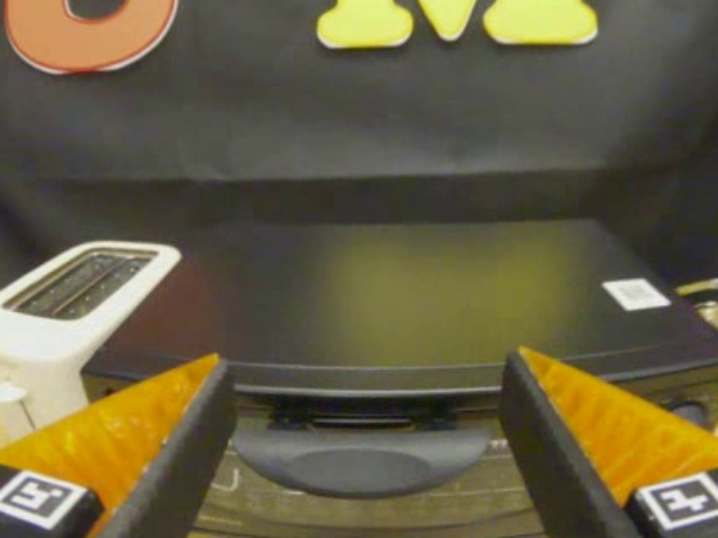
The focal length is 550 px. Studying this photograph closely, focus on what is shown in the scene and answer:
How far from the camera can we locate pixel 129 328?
0.28m

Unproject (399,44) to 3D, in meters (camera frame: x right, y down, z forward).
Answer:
(0.045, -0.285, 0.560)

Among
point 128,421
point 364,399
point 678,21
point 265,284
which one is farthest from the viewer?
point 678,21

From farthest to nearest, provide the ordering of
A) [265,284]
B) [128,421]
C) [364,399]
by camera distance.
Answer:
[265,284]
[364,399]
[128,421]

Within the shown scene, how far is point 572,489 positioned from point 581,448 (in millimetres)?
12

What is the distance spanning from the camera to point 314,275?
1.119 ft

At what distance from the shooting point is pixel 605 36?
54.3cm

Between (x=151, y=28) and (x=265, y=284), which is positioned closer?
(x=265, y=284)

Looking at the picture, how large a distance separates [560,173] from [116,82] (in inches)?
21.52

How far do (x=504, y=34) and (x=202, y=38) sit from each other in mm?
353

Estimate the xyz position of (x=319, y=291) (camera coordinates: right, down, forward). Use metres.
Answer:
(-0.023, 0.015, 0.321)

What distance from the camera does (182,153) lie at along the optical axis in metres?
0.60

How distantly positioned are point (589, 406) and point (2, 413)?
1.211 feet

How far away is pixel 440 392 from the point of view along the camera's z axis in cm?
22.5

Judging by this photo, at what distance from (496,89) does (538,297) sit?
0.38 metres

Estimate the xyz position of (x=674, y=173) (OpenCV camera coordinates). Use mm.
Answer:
(398, -117, 596)

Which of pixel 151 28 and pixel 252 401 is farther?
pixel 151 28

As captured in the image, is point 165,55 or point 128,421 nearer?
point 128,421

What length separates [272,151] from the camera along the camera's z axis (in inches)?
23.61

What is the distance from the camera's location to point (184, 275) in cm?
34.5

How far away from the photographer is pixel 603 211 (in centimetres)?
61.4

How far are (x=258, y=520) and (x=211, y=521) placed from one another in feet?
0.11

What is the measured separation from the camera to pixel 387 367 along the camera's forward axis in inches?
9.62
